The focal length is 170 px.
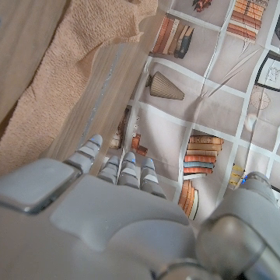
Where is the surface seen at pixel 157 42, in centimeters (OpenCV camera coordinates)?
(5.9, -29.9, 58.1)

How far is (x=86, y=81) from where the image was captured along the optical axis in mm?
193

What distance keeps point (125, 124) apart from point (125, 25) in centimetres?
38.1

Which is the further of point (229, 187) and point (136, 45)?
point (229, 187)

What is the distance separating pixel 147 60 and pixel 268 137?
459mm

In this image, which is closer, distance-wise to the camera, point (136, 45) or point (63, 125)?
point (63, 125)

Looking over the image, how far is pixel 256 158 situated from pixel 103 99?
504 mm

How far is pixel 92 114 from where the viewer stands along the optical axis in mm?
298

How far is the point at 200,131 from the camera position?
21.95 inches

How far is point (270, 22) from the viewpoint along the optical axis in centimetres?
57.7

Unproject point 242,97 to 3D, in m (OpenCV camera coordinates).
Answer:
(0.341, -0.130, 0.566)

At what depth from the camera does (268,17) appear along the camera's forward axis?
0.578 meters

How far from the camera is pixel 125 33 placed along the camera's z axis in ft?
0.634

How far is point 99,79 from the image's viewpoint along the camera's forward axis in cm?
26.8

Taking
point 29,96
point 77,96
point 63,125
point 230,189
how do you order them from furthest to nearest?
point 230,189
point 63,125
point 77,96
point 29,96

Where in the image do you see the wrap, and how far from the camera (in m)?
(48, 105), 0.169 m

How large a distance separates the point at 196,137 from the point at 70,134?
1.389 feet

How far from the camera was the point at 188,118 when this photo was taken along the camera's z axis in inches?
22.52
